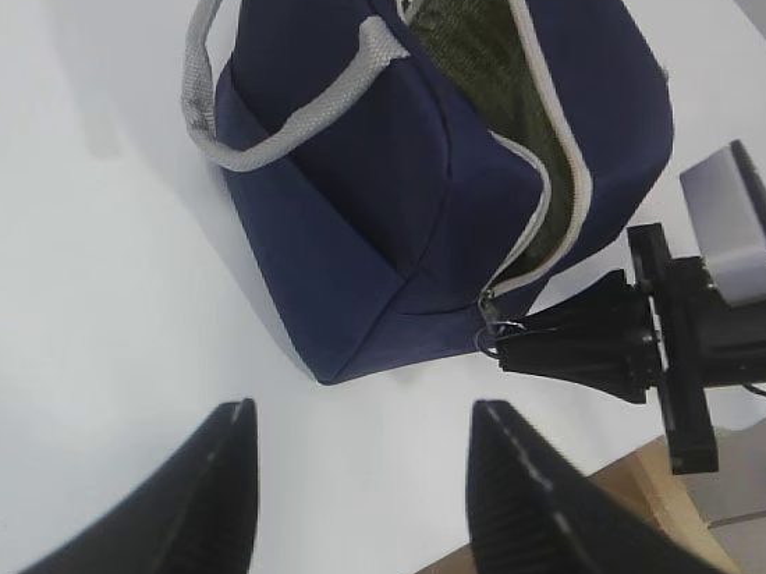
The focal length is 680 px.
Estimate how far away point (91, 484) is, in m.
0.348
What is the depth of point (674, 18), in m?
0.759
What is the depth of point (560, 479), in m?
0.089
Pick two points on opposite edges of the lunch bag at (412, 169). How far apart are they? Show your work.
Physical span ≈ 19.8 cm
Endpoints: (224, 169), (662, 169)
Span in pixels = 662 − 224 = 438 px
